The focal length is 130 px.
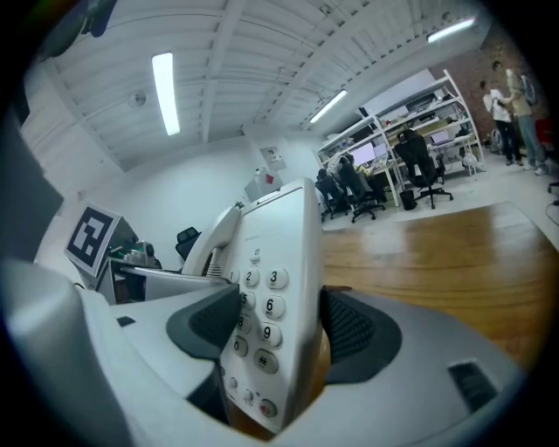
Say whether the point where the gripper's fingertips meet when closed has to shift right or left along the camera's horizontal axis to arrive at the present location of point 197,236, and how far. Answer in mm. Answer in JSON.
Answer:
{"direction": "left", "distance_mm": 1285}

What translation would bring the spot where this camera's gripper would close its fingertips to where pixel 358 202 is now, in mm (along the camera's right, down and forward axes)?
(1349, -376, 1938)

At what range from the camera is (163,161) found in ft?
5.88

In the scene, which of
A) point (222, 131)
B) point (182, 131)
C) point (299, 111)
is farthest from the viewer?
point (299, 111)

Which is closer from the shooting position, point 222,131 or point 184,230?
point 184,230

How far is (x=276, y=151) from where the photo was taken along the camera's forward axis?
2.77 metres

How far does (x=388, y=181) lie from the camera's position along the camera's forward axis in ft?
7.33

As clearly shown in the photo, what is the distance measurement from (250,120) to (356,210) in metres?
3.00

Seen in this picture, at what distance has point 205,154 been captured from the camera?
217.7 centimetres

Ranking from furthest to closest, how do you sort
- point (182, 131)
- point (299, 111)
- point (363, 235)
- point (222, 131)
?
1. point (299, 111)
2. point (222, 131)
3. point (182, 131)
4. point (363, 235)

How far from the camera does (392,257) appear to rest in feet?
0.77

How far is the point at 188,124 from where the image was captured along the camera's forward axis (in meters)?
1.67

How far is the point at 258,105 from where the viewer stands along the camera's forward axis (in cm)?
207.1

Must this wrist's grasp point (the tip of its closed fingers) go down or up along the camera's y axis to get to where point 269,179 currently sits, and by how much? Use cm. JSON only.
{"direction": "up", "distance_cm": 75.4}

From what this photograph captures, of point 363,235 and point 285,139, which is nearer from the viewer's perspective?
point 363,235

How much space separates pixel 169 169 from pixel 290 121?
10.487 ft

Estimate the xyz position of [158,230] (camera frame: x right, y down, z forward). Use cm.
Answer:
(-200.1, 16.5, 170.0)

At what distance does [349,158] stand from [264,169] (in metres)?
1.59

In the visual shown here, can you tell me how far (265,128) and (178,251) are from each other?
10.100ft

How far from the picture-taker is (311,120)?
2.72 metres

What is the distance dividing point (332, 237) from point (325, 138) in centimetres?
475.4

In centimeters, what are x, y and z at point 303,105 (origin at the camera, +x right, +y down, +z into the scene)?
(56.7, -282.0, 255.7)

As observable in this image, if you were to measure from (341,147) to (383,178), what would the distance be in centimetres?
154.4

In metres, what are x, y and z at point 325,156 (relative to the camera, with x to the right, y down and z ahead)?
(1.348, -1.921, 3.581)

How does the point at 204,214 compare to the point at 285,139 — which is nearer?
the point at 204,214

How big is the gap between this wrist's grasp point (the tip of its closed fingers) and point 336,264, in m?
0.28

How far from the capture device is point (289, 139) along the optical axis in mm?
3127
